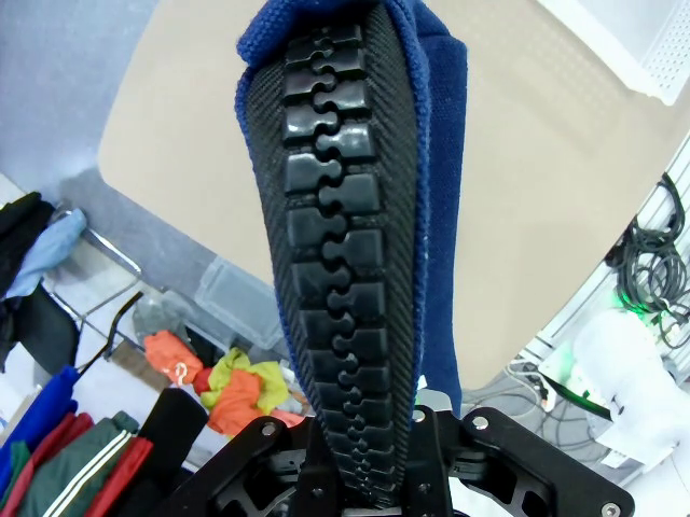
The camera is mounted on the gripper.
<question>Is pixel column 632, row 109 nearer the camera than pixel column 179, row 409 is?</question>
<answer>yes</answer>
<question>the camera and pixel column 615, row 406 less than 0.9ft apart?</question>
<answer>no</answer>
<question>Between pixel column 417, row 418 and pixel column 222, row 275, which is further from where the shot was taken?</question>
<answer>pixel column 222, row 275</answer>
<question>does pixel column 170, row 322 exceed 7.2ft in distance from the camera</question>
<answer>no</answer>
